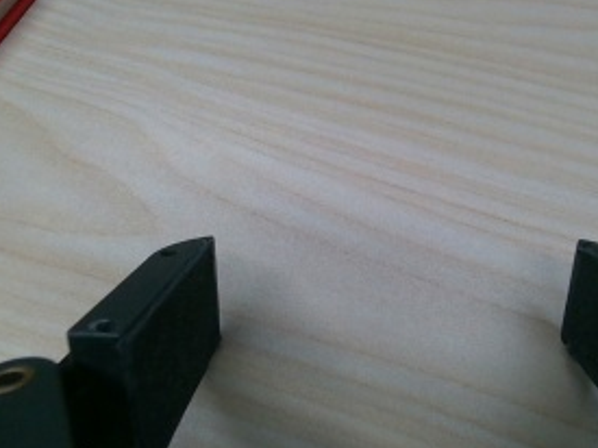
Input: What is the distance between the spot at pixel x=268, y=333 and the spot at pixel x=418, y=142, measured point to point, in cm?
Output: 7
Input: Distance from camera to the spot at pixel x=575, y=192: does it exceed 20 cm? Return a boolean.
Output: False
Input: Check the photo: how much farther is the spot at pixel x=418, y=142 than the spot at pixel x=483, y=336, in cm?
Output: 3
